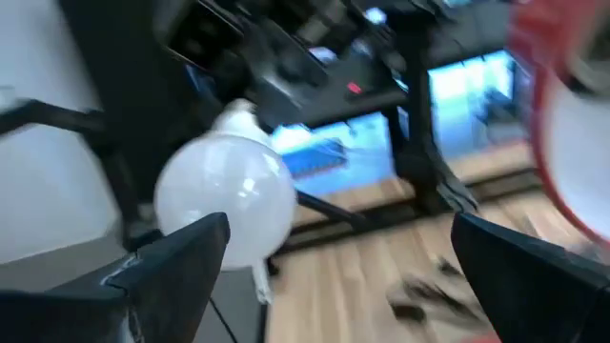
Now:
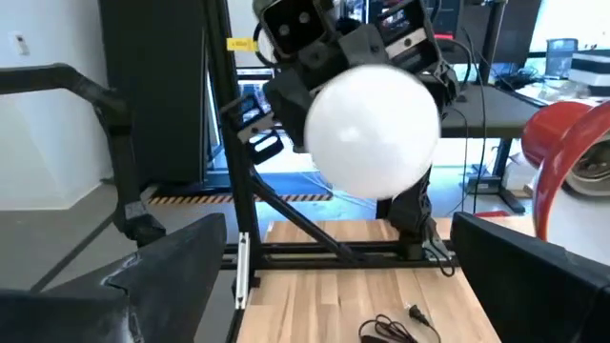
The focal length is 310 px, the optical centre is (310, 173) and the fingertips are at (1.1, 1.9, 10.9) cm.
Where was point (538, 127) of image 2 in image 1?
[526, 20]
